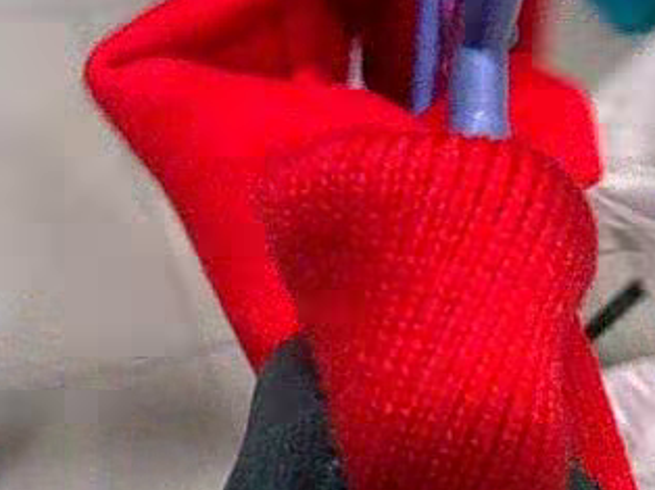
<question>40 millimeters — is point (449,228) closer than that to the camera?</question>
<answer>No.</answer>
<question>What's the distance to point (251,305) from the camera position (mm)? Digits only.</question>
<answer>114</answer>
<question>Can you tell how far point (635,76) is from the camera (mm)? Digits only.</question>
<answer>545</answer>
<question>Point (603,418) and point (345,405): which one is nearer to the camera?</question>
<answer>point (345,405)</answer>
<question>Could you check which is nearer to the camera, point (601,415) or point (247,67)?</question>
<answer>point (601,415)</answer>
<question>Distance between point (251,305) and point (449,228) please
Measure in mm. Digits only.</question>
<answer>60</answer>
